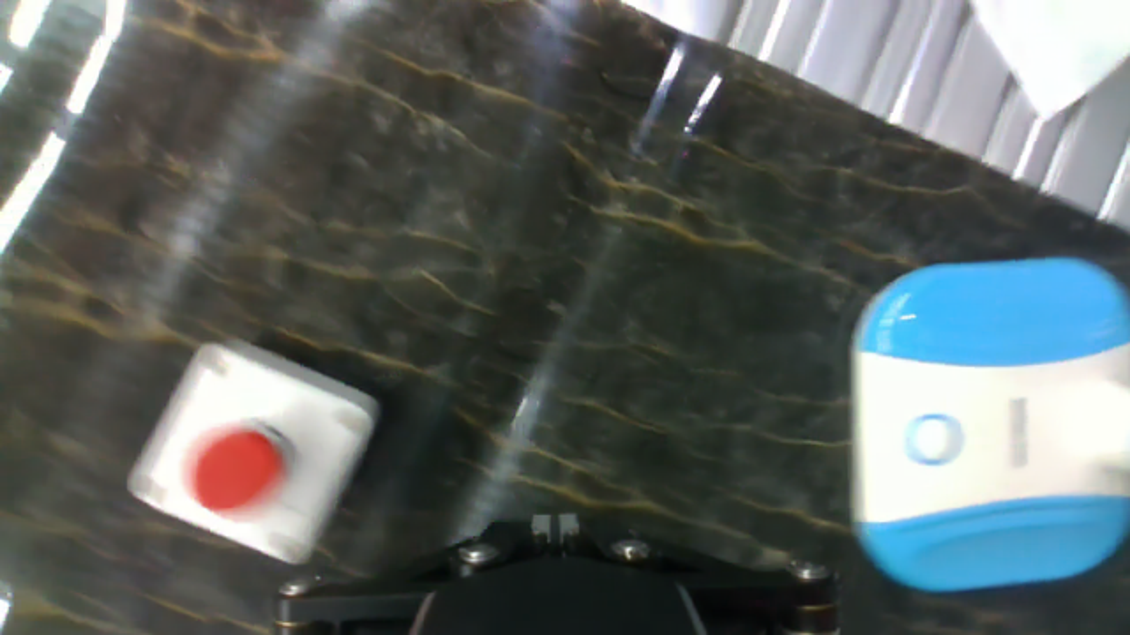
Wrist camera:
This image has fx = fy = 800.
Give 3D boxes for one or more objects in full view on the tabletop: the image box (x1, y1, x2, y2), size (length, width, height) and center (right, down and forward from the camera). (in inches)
white box with red button: [129, 342, 378, 563], [3.8, 3.7, 3.7], [-5.6, 2.3, 13.8] in

